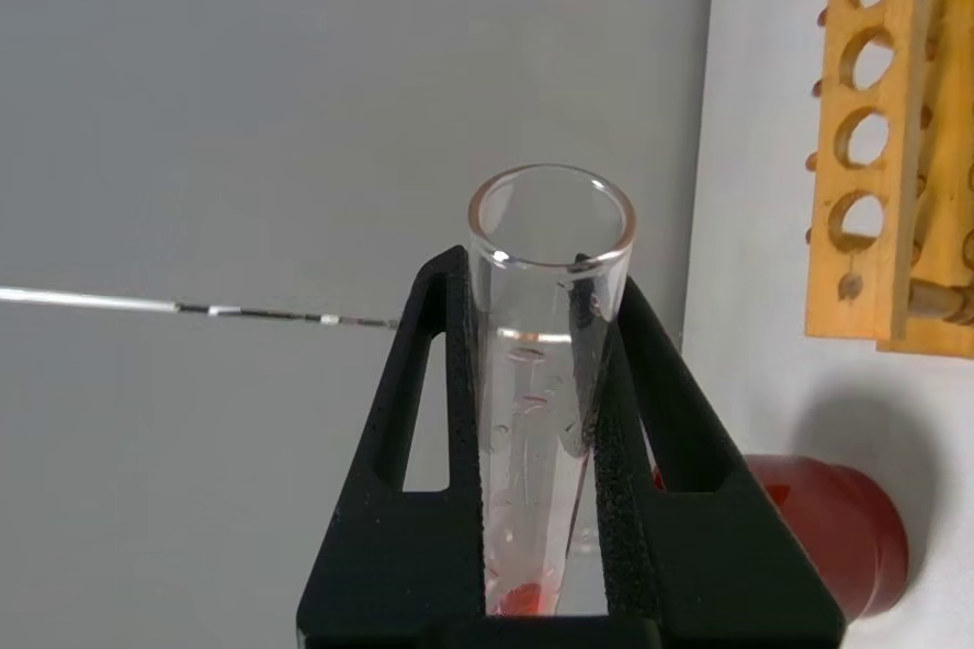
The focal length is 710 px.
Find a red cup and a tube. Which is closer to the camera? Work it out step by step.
Red cup: at (829, 536), depth ~ 29.1 cm
Tube: at (533, 424), depth ~ 11.3 cm
Comparison: 11.3 < 29.1
Closer: tube
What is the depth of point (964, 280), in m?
0.284
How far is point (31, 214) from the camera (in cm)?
34.5
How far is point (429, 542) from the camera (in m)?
0.075
